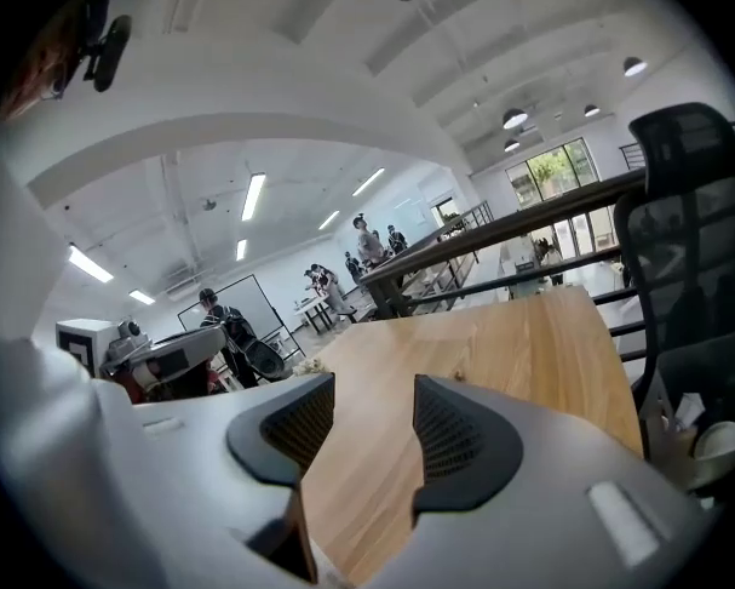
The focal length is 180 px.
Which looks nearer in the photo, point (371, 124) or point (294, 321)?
point (371, 124)

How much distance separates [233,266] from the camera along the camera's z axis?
507.8cm

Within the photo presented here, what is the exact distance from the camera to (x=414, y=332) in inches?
29.53

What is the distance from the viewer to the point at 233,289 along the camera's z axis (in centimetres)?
235.5

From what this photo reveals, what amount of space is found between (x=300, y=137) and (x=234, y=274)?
18.044ft

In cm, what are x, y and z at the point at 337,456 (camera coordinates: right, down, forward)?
(-7.8, 40.1, 36.8)

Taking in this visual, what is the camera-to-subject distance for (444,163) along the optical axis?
3408 mm

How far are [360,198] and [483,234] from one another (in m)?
6.251

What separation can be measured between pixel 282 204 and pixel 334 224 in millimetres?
2268

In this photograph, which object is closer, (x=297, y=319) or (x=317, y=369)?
(x=317, y=369)

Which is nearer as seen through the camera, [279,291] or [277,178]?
[277,178]

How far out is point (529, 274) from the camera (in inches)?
22.33

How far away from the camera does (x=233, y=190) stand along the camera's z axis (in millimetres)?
3016

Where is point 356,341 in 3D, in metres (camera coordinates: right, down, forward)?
(-0.060, 0.253, 0.977)

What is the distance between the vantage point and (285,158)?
3.098m

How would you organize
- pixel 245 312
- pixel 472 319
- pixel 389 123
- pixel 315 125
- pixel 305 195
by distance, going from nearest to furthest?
1. pixel 472 319
2. pixel 315 125
3. pixel 389 123
4. pixel 245 312
5. pixel 305 195

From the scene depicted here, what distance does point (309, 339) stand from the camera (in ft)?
14.700

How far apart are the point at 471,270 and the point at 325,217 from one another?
18.771ft

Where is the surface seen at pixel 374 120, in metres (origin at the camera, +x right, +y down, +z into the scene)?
(0.064, -1.900, 1.538)

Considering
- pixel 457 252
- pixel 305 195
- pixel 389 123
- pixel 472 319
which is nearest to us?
pixel 472 319

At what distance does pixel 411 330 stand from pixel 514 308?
1.371 feet

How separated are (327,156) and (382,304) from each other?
443.1 cm

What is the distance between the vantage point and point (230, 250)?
196.83 inches
